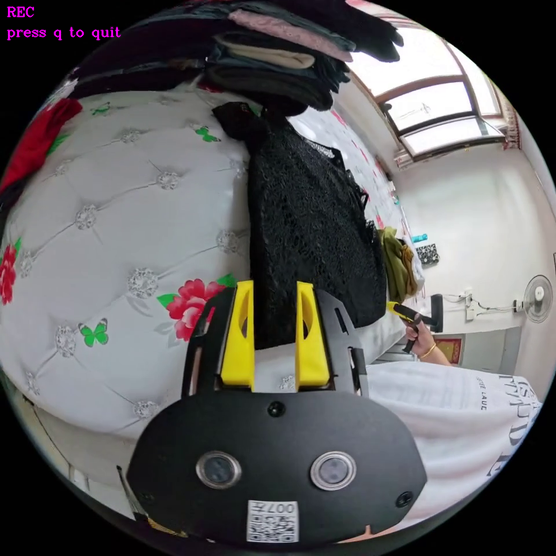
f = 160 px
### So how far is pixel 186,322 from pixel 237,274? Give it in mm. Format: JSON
{"result_mm": 87}

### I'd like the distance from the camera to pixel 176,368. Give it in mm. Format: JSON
{"result_mm": 140}

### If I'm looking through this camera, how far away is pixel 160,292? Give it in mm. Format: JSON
{"result_mm": 148}

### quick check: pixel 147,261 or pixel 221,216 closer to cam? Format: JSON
{"result": "pixel 147,261"}

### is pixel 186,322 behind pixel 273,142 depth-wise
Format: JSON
{"result": false}

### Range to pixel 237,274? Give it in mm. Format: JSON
{"result_mm": 208}

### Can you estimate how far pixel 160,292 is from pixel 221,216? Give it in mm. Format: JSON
{"result_mm": 126}

